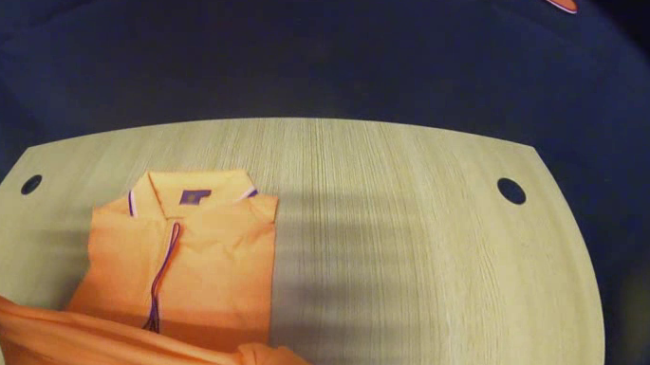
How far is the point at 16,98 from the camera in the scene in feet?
1.078

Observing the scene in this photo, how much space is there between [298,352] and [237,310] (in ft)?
0.244

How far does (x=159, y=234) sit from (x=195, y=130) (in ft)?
0.790

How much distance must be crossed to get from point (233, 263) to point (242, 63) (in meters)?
0.309

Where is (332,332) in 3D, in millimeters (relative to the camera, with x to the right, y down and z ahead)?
(13, 156, 254)

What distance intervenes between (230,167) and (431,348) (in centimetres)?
35.4

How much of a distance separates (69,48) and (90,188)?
27.4cm

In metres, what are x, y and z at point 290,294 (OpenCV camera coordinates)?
(-0.031, 0.124, 0.279)

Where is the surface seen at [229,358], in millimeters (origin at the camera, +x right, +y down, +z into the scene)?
(-41, 92, 114)

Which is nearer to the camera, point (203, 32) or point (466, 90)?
point (203, 32)

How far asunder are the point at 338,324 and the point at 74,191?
1.459 ft

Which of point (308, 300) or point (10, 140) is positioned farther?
point (10, 140)

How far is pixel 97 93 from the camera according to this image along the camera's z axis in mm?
399

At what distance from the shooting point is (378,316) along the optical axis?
0.270 m

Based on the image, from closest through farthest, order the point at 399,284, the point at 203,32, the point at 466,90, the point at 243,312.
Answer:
the point at 243,312
the point at 399,284
the point at 203,32
the point at 466,90

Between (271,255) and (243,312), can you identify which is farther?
(271,255)

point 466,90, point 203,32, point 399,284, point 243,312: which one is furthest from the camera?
point 466,90

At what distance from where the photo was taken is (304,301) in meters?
0.274

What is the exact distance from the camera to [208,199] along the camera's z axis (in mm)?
345

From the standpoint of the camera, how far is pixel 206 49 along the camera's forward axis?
36.8 centimetres

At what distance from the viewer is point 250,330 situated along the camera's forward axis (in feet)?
0.796

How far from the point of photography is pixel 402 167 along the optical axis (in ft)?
1.417

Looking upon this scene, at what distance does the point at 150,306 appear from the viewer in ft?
0.790
